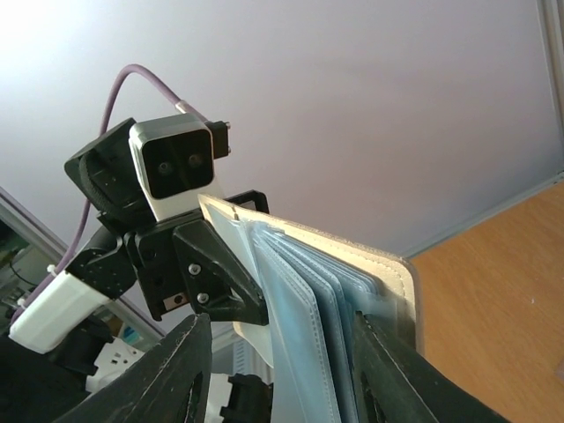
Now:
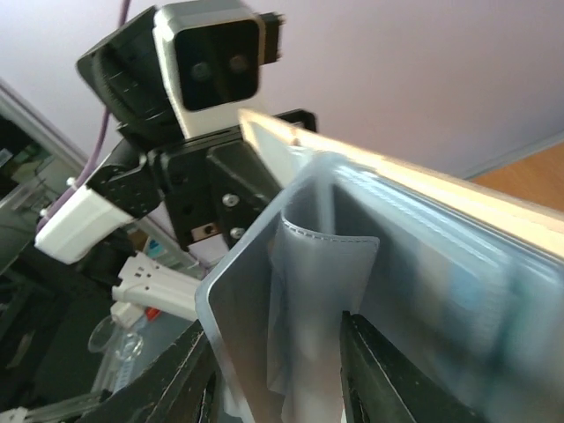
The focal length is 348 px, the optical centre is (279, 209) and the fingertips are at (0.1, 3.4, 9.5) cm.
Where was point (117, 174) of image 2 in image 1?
[96, 256]
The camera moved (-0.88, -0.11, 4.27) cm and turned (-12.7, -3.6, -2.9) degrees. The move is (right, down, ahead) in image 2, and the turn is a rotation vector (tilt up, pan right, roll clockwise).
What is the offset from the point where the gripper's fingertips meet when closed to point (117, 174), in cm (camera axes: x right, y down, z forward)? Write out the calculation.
Match in image 1: (96, 256)
Lens distortion: small
Corrected for the turn = (96, 256) rotated by (12.7, 3.6, 2.9) degrees = (123, 170)
Parallax in x = 123 - 117 = 6 px, too small to triangulate
Depth: about 28.7 cm
Right of the camera = (x - centre x) * depth / focal length = (117 - 279) * 28.7 / 348 = -13.4 cm
Down from the camera = (y - centre y) * depth / focal length = (174 - 209) * 28.7 / 348 = -2.9 cm
Offset = (right, down, depth) - fingertips = (-13.4, -2.9, 28.7) - (0.1, 3.4, 9.5) = (-13.5, -6.3, 19.2) cm
Between the fingers? no
